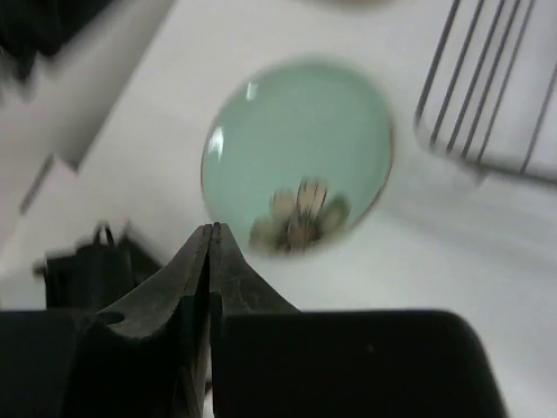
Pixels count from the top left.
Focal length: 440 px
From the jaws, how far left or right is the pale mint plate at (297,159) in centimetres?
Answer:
right 7.3
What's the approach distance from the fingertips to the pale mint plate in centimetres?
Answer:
20.7
